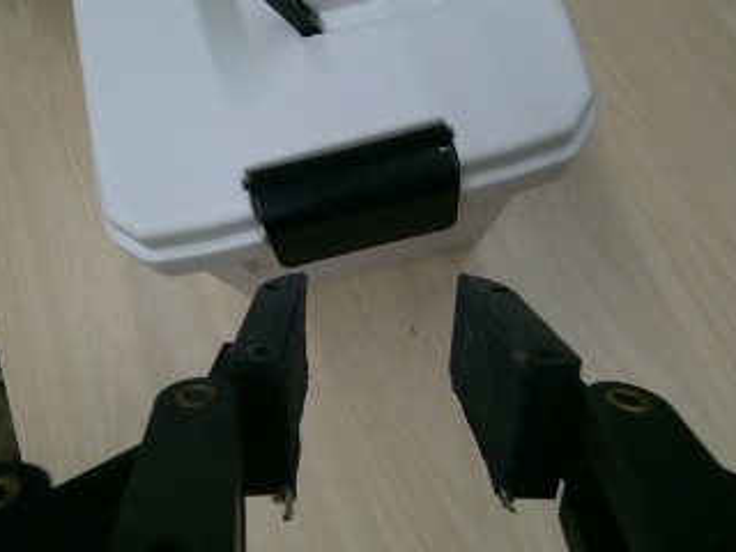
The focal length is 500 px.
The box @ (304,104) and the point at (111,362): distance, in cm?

They're about 21.9 cm apart.

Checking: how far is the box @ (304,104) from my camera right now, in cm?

16.8 cm.

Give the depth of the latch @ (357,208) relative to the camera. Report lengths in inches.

It's about 6.5 in away.

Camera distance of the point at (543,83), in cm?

The camera is 17.0 cm from the point at (543,83).

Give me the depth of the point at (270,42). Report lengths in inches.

It's 6.8 in away.

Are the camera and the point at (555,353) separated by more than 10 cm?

No.

